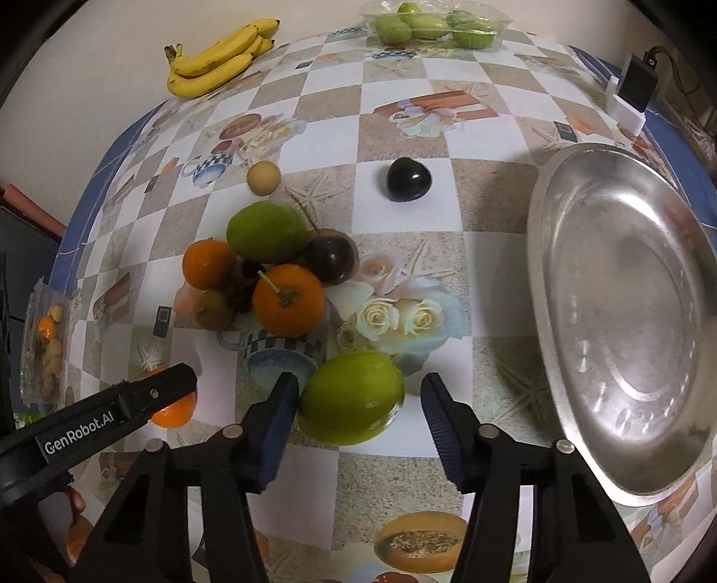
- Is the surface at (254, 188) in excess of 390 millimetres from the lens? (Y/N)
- N.
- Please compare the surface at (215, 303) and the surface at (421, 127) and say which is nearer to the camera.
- The surface at (215, 303).
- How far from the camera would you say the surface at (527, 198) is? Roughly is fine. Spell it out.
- One hundred forty-six millimetres.
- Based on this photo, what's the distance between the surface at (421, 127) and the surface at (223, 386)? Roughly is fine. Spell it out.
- Two hundred thirty-five millimetres.
